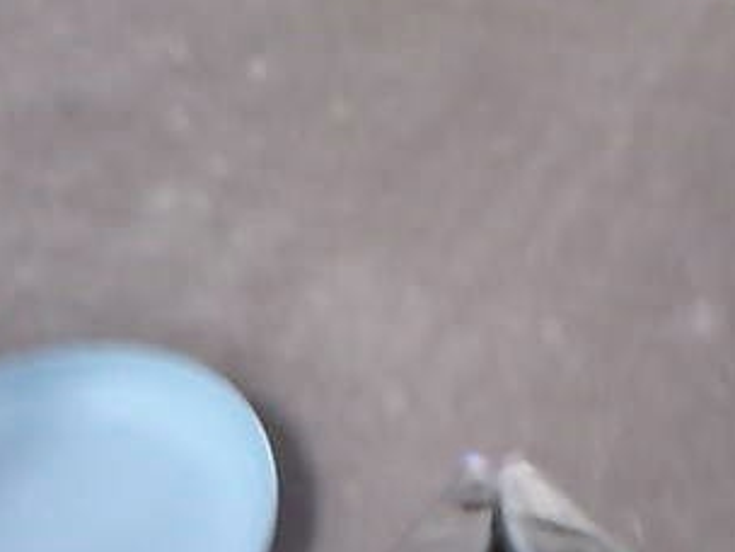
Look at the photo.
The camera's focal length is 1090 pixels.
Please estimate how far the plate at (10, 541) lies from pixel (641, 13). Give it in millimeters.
523

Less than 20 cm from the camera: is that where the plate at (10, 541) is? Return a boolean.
false

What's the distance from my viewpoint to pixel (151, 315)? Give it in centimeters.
57.8

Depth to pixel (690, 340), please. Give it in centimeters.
51.1

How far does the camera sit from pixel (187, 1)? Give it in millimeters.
835

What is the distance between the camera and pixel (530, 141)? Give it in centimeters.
64.8

